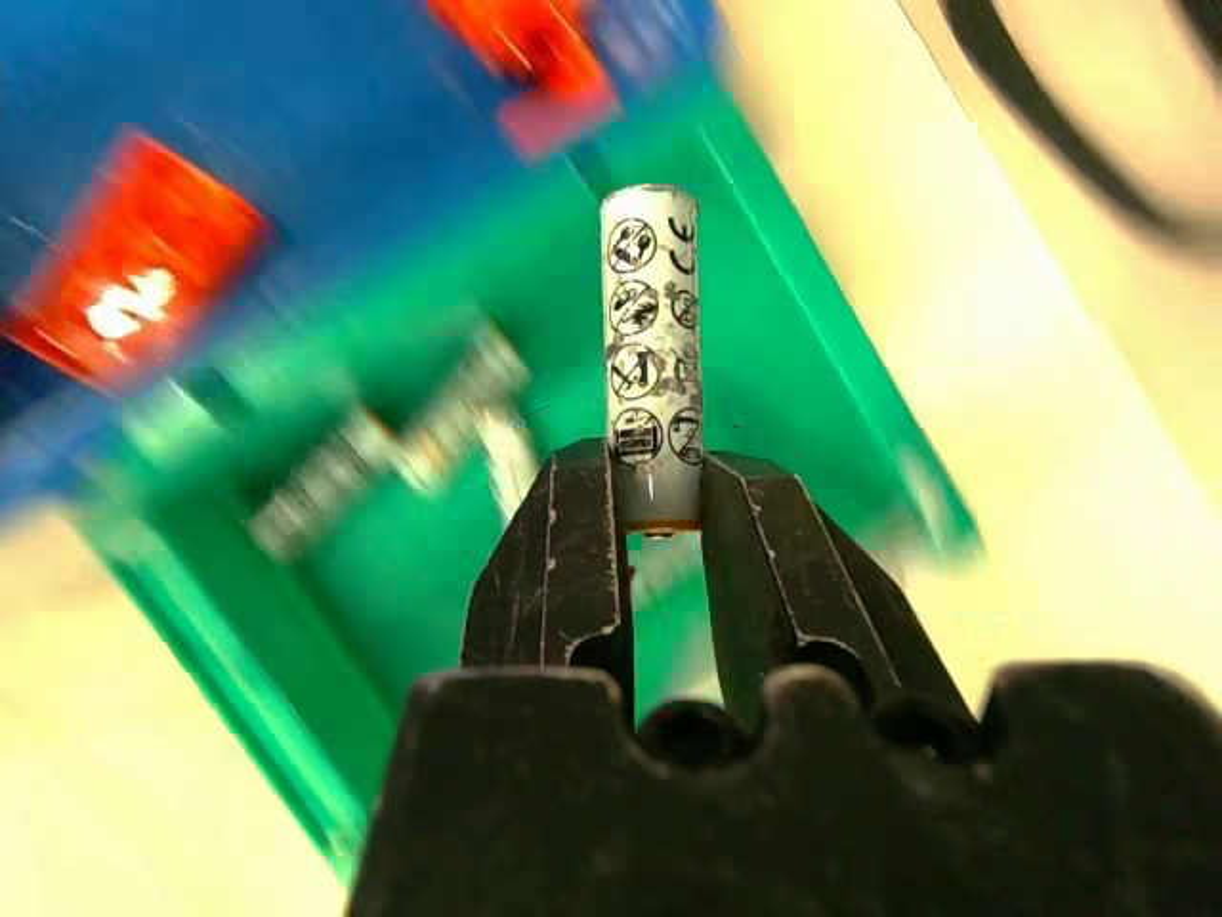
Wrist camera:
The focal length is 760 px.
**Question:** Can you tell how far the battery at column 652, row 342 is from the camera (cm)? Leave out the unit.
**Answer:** 10.1

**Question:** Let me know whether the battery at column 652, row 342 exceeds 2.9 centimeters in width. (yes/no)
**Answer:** No

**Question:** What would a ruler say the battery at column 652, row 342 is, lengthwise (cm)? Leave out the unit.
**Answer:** 4.8

